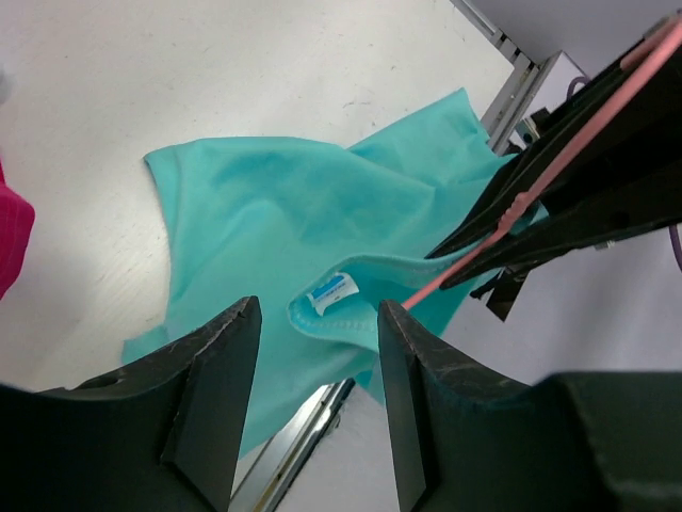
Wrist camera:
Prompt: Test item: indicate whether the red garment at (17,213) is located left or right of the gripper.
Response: left

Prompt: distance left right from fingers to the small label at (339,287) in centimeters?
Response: right 0.8

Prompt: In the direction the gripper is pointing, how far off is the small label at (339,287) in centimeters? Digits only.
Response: 4.3

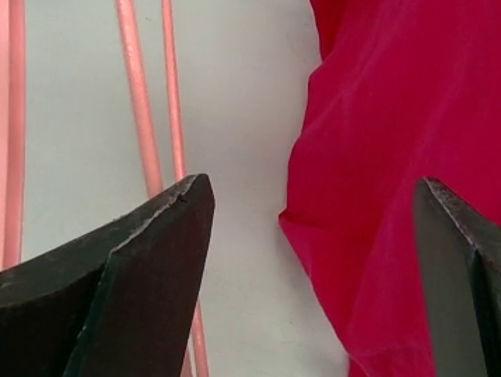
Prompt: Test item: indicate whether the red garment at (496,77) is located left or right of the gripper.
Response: right

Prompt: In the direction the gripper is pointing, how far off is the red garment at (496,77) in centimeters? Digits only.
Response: 5.5

